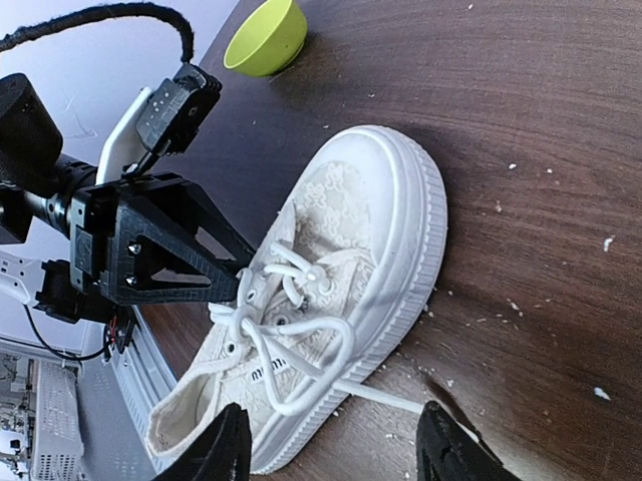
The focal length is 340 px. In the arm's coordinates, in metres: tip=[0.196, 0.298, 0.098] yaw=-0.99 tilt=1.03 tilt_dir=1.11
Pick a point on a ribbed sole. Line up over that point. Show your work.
Ribbed sole: at (428, 260)
Spot straight below the gripper: (443, 398)
Error right in the picture: about 0.007 m (measured in the arm's xy plane; from this camera angle, the point appears left of the landing spot)
Error up in the picture: about 0.069 m
Picture right, in the arm's axes = (cos(yaw), sin(yaw)) = (cos(-0.99), sin(-0.99)) = (0.549, -0.836)
Picture up, in the arm's axes = (-sin(yaw), cos(yaw)) = (0.836, 0.549)
Move = error right * picture right + error up * picture up = 0.007 * (0.549, -0.836) + 0.069 * (0.836, 0.549) = (0.062, 0.032) m
New position = tip + move = (0.196, 0.298) + (0.062, 0.032) = (0.258, 0.330) m
Length of the move = sqrt(0.062^2 + 0.032^2) = 0.070 m
Lined up before the move (within 0.02 m)? 0.070 >= 0.02, so no
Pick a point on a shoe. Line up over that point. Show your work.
Shoe: at (337, 283)
Spot straight below the gripper: (443, 398)
Error right in the picture: about -0.030 m
Error up in the picture: about 0.059 m
Picture right, in the arm's axes = (cos(yaw), sin(yaw)) = (cos(-0.99), sin(-0.99)) = (0.549, -0.836)
Picture up, in the arm's axes = (-sin(yaw), cos(yaw)) = (0.836, 0.549)
Move = error right * picture right + error up * picture up = -0.030 * (0.549, -0.836) + 0.059 * (0.836, 0.549) = (0.033, 0.057) m
New position = tip + move = (0.196, 0.298) + (0.033, 0.057) = (0.229, 0.355) m
Length of the move = sqrt(0.033^2 + 0.057^2) = 0.066 m
Lined up before the move (within 0.02 m)? 0.066 >= 0.02, so no
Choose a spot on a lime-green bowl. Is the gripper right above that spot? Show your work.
Lime-green bowl: at (268, 40)
Spot straight below the gripper: (443, 398)
Error right in the picture: about -0.097 m
Error up in the picture: about 0.316 m
Picture right, in the arm's axes = (cos(yaw), sin(yaw)) = (cos(-0.99), sin(-0.99)) = (0.549, -0.836)
Picture up, in the arm's axes = (-sin(yaw), cos(yaw)) = (0.836, 0.549)
Move = error right * picture right + error up * picture up = -0.097 * (0.549, -0.836) + 0.316 * (0.836, 0.549) = (0.211, 0.255) m
New position = tip + move = (0.196, 0.298) + (0.211, 0.255) = (0.407, 0.553) m
Length of the move = sqrt(0.211^2 + 0.255^2) = 0.331 m
Lined up (within 0.02 m)? 0.331 >= 0.02, so no
